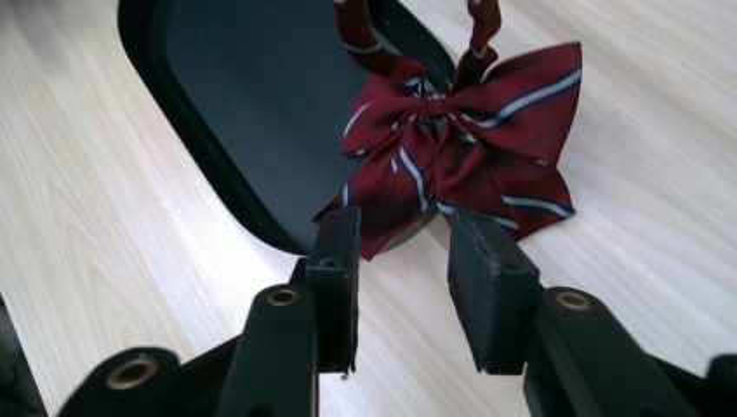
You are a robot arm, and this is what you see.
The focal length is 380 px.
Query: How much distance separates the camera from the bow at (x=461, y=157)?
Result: I'd say 18.9cm.
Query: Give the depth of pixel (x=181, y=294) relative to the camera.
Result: 24.6cm, roughly.
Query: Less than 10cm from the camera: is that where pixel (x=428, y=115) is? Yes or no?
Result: no
